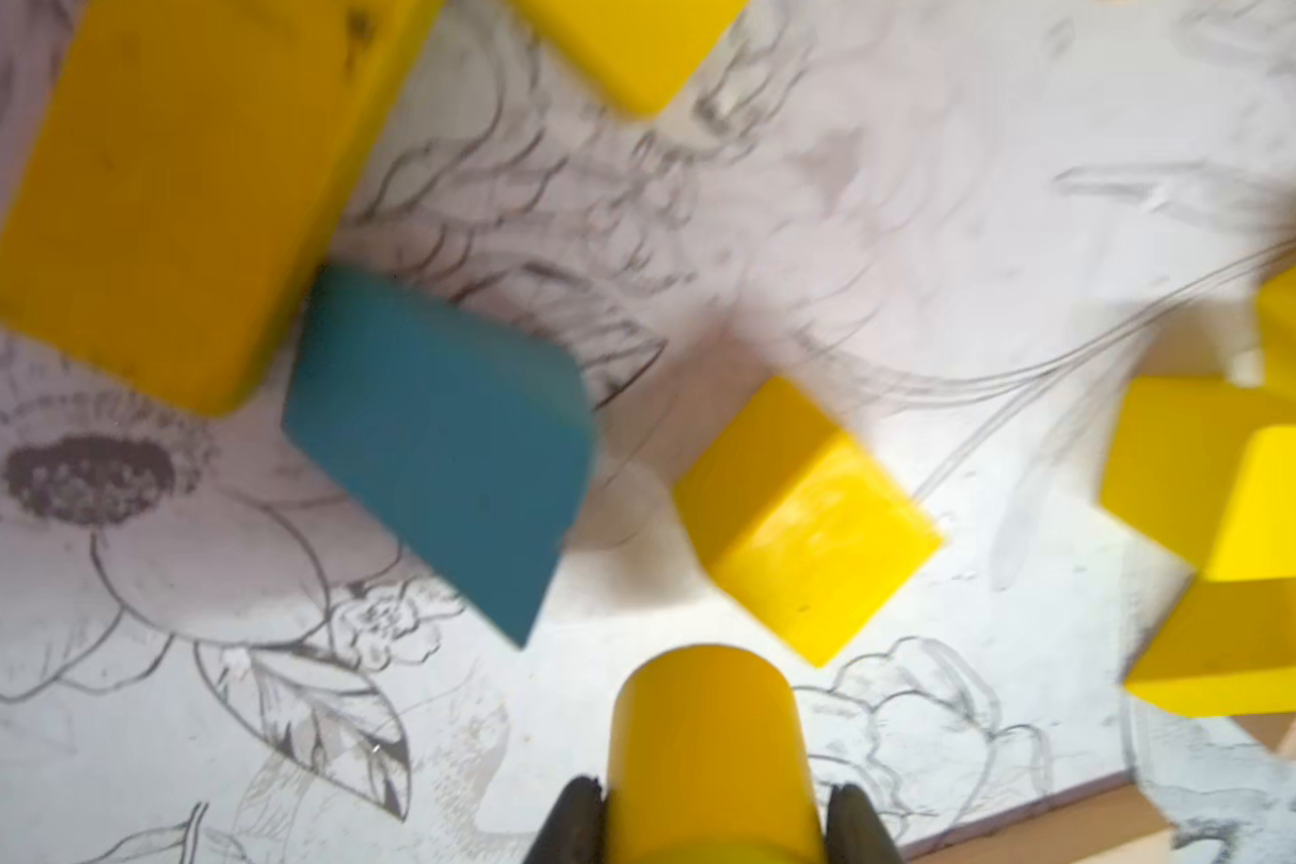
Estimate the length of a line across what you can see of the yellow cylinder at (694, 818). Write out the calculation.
True span: about 2.7 cm
Opposite edges: (606, 811), (820, 829)
Apparent span = sqrt((820 - 606)^2 + (829 - 811)^2) = 215 px
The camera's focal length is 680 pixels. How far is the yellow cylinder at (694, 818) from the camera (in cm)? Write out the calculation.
Depth = focal length * true span / apparent span = 680 * 2.7 / 215 = 8.5 cm
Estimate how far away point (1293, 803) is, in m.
0.213
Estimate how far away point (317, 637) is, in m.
0.124
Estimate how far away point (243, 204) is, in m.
0.087
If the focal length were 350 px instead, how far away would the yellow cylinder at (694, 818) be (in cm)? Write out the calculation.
Depth = focal length * true span / apparent span = 350 * 2.7 / 215 = 4.4 cm
